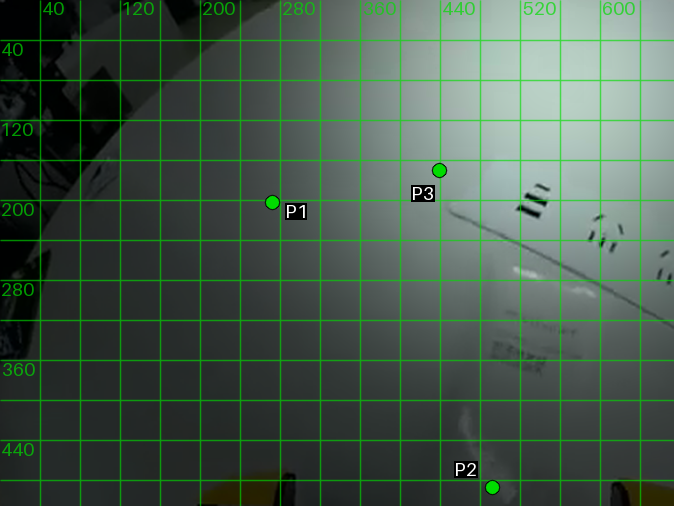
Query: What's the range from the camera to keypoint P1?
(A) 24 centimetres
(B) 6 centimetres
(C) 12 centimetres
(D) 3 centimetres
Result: (A)
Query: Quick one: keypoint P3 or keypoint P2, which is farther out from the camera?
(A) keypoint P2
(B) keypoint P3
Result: (B)
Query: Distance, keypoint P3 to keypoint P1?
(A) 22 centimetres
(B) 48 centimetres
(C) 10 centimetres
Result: (C)
